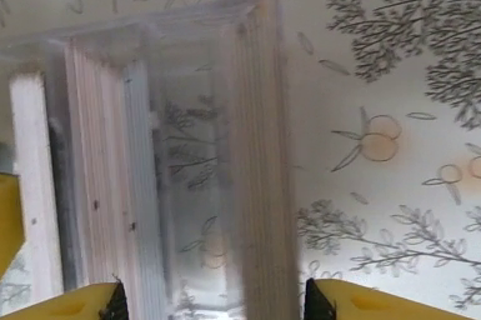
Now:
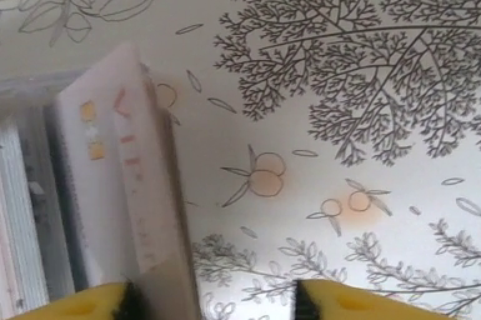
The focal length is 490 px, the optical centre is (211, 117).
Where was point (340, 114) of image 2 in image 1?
[460, 75]
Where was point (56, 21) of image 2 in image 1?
out of view
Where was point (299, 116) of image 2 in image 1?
[415, 78]
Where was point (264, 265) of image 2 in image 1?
[374, 233]
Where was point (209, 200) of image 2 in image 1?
[318, 164]
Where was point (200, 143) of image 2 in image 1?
[310, 105]
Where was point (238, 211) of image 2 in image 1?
[348, 176]
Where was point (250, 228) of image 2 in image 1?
[361, 194]
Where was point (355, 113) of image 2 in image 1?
[477, 73]
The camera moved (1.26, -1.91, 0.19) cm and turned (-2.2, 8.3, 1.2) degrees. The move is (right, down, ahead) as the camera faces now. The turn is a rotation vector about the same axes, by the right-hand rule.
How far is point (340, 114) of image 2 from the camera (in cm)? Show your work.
Match in image 1: (460, 75)
Lens distortion: small
Without the rotation = (460, 75) rotated by (2.2, -8.3, -1.2) degrees = (376, 55)
Parallax in y = 55 - 114 = -59 px
Pixels from centre = 55 - 117 = -62 px
Depth = (focal length * move down - pixels from centre * move ahead) / parallax = (490 * (-1.91) - (-62) * 0.19) / (-59) = (-935.9 - (-11.78)) / (-59) = -924.12 / (-59) = 15.7 cm
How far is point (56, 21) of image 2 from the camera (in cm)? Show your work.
Match in image 1: out of view, so can't triangulate
Depth by eye: about 16.6 cm
